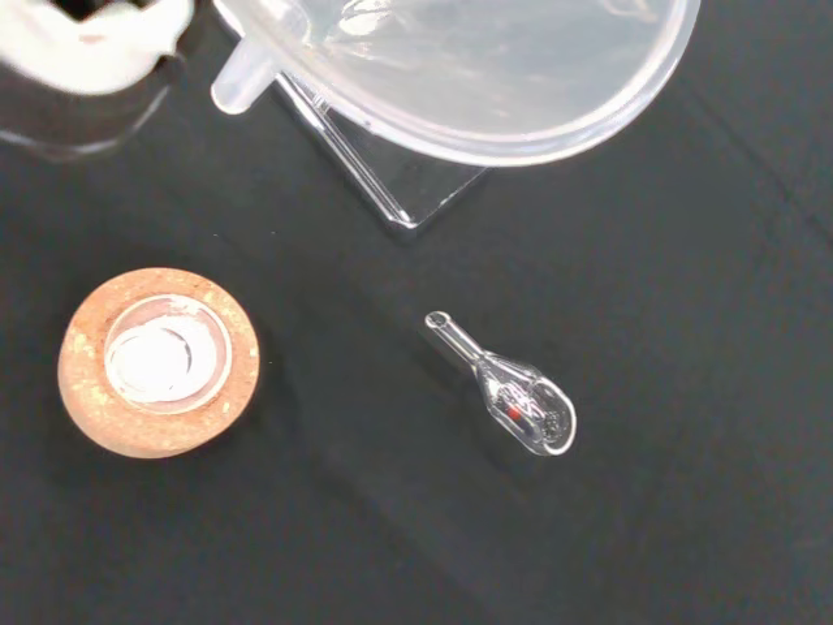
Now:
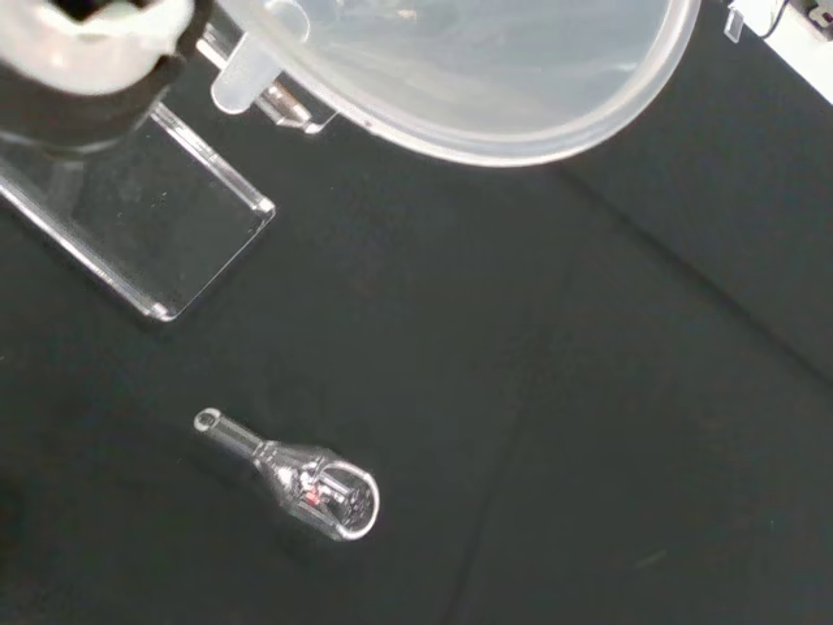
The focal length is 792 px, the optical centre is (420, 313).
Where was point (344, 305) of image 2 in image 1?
[555, 244]
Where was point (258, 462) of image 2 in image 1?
[475, 368]
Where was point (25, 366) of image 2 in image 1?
[293, 245]
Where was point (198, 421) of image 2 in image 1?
[429, 320]
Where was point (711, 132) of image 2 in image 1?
out of view
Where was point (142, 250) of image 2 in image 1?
[392, 162]
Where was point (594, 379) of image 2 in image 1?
[775, 358]
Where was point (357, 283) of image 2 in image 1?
[567, 226]
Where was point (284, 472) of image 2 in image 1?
[493, 384]
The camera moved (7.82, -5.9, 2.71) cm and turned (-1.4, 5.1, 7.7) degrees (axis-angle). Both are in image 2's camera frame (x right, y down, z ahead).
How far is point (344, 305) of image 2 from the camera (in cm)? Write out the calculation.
In image 1: (555, 244)
Lens distortion: small
Corrected for the turn = (555, 244) rotated by (1.4, -5.1, -7.7) degrees = (472, 213)
Parallax in x = 472 - 344 = 128 px
Pixels from centre = 472 - 420 = 52 px
Depth = (focal length × move right - pixels from centre × move ahead) / parallax = (792 × 7.82 - 52 × 2.71) / 128 = (6193.44 - 140.92) / 128 = 6052.52 / 128 = 47.3 cm
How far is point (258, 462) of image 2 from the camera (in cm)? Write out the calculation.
In image 1: (475, 368)
Lens distortion: small
Corrected for the turn = (475, 368) rotated by (1.4, -5.1, -7.7) degrees = (410, 345)
Parallax in x = 410 - 258 = 152 px
Pixels from centre = 410 - 420 = -10 px
Depth = (focal length × move right - pixels from centre × move ahead) / parallax = (792 × 7.82 - (-10) × 2.71) / 152 = (6193.44 - (-27.1)) / 152 = 6220.54 / 152 = 40.9 cm
